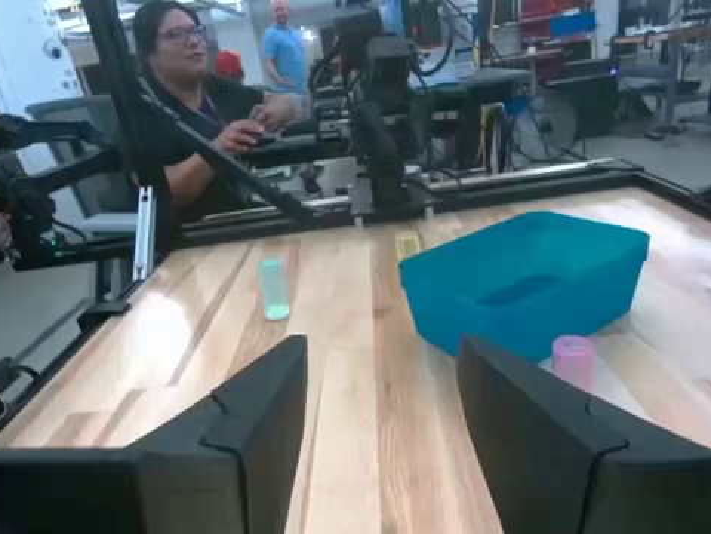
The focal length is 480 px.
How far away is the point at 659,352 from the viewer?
368 millimetres

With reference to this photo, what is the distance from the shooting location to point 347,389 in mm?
383

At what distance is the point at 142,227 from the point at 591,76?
3.407 m

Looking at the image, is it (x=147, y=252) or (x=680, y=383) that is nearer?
(x=680, y=383)

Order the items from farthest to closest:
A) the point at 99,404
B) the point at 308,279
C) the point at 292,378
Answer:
the point at 308,279 > the point at 99,404 > the point at 292,378

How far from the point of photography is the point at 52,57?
3.139m

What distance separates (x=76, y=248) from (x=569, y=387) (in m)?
0.898

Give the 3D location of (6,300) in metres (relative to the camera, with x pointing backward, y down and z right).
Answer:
(-2.646, 0.190, -1.993)

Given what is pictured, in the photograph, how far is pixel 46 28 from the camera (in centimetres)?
308.2

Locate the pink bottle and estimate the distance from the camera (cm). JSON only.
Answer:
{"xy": [573, 356], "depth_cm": 28.6}

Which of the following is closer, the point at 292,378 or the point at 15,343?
the point at 292,378

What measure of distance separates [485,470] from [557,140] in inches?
135.81

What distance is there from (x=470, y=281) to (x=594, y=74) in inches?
135.09

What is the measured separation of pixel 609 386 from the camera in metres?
0.342

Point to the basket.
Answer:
[531,282]

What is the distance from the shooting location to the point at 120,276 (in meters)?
0.778

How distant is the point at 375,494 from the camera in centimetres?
28.8

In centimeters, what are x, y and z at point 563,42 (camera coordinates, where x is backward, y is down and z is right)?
(-313.3, -144.9, 134.0)

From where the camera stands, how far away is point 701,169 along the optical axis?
2.811 m
